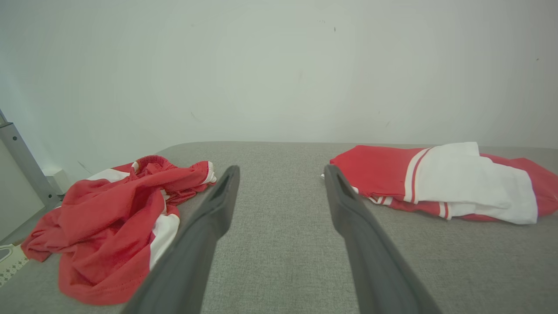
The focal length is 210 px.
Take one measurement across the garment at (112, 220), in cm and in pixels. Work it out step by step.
Actual span ≈ 24.2 cm
Edge pixels: (61, 291), (160, 156)
Apparent span = sqrt((160 - 61)^2 + (291 - 156)^2) = 167 px
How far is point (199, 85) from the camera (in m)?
0.60
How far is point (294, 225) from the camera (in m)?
0.26
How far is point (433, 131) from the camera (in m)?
0.63
